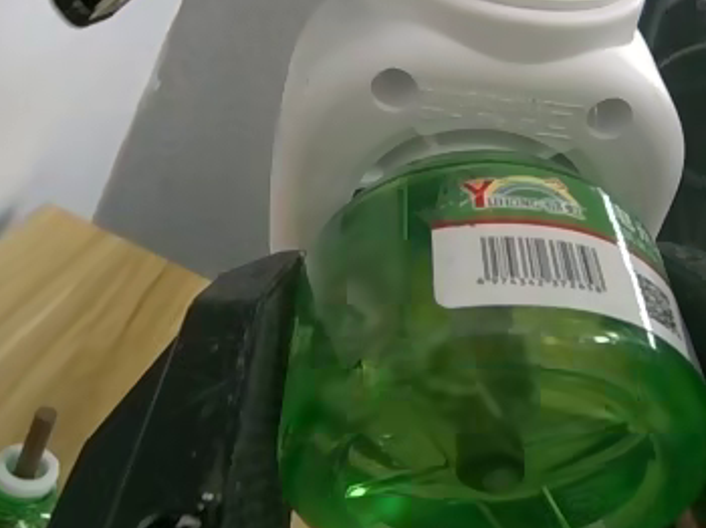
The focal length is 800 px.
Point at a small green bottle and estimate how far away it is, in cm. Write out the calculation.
Position in the image: (499, 410)
Opposite edges: (289, 366), (696, 366)
Apparent span = 696 - 289 = 407 px
Physical span: about 3.8 cm
Distance from the camera = focal length * physical span / apparent span = 800 * 3.8 / 407 = 7.5 cm
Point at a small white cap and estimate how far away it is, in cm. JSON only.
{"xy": [11, 484], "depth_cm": 30.3}
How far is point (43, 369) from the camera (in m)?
0.392
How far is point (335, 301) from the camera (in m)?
0.078
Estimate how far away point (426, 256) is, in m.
0.074
